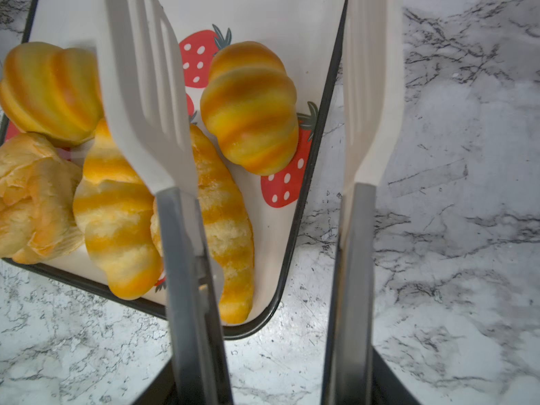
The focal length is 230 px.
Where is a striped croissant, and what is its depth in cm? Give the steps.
Pixel: (113, 199)
Edge pixels: (91, 148), (146, 292)
Span in the image = √((146 − 91)² + (292 − 148)²) = 154 px
Actual span ≈ 10.7 cm
Depth = focal length × actual span ÷ span in the image = 230 × 10.7 ÷ 154 = 16.0 cm
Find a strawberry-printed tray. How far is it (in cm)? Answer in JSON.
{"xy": [298, 27], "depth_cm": 18.7}
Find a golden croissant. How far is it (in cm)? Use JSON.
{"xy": [227, 226], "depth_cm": 14.8}
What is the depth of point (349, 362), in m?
0.055
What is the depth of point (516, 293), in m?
0.168
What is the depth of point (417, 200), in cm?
17.7
